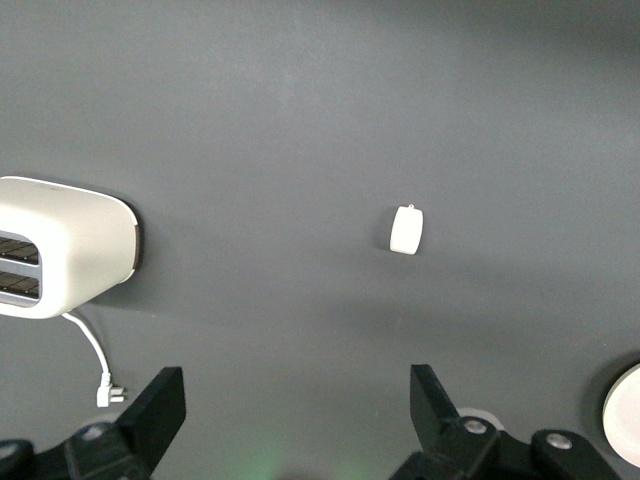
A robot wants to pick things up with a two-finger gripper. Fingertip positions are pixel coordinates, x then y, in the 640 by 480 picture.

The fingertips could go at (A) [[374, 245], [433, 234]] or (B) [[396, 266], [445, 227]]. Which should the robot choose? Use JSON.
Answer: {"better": "A", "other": "slips"}

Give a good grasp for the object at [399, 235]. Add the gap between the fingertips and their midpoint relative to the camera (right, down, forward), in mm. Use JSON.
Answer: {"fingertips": [[385, 222], [425, 232]], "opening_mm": 57, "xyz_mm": [113, -23, 535]}

